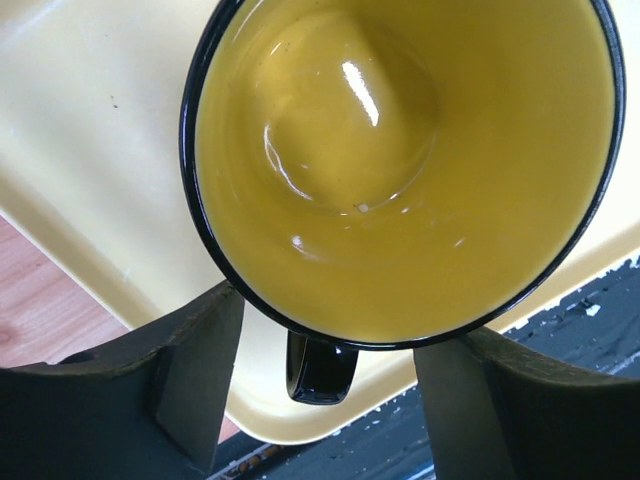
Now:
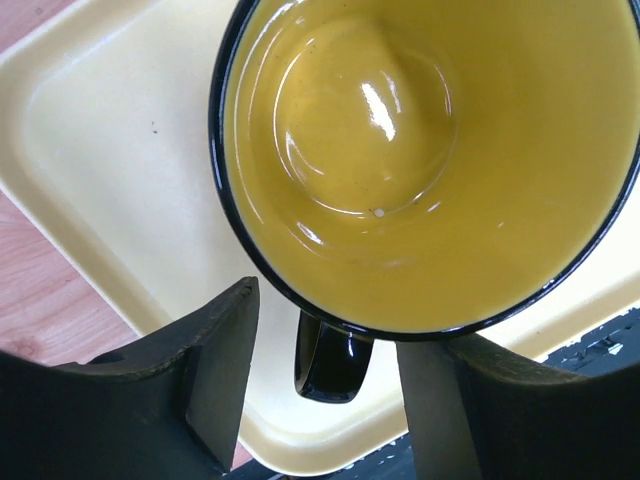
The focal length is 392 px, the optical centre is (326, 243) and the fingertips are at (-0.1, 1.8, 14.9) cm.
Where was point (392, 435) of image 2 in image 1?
[380, 399]
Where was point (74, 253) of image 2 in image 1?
[40, 237]
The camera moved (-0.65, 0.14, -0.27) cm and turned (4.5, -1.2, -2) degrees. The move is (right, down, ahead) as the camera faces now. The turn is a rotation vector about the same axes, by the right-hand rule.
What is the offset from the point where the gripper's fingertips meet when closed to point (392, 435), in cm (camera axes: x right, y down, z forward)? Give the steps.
Match in image 1: (380, 399)
Lens distortion: small
Without the rotation = (380, 399) rotated by (-4.5, 1.2, 2) degrees = (384, 438)
Disparity in x = 384 − 392 = -8 px, too small to triangulate
Depth ≈ 19.6 cm
Right of the camera = (x − centre x) × depth / focal length = (392 − 326) × 19.6 / 392 = 3.3 cm
Down from the camera = (y − centre y) × depth / focal length = (435 − 243) × 19.6 / 392 = 9.6 cm
Offset = (right, down, depth) − fingertips = (3.3, 9.6, 19.6) − (-0.1, 1.8, 14.9) = (3.4, 7.8, 4.7) cm
Would the fingertips close on that exact spot? no
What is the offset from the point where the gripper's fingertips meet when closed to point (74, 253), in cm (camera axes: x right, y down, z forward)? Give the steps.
Match in image 1: (40, 237)
Lens distortion: small
Without the rotation = (40, 237) rotated by (-4.5, 1.2, 2) degrees = (52, 258)
Disparity in x = 52 − 74 = -22 px
Pixels from centre = 52 − 326 = -274 px
Depth = (focal length × move right − pixels from centre × move ahead) / disparity = (392 × (-0.65) − (-274) × (-0.27)) / (-22) = (-254.8 − 73.98) / (-22) = -328.78 / (-22) = 14.9 cm
Right of the camera ≈ -9.7 cm
Down from the camera ≈ 0.4 cm
Offset = (right, down, depth) − fingertips = (-9.7, 0.4, 14.9) − (-0.1, 1.8, 14.9) = (-9.6, -1.4, 0.0) cm
Would the fingertips close on that exact spot? no
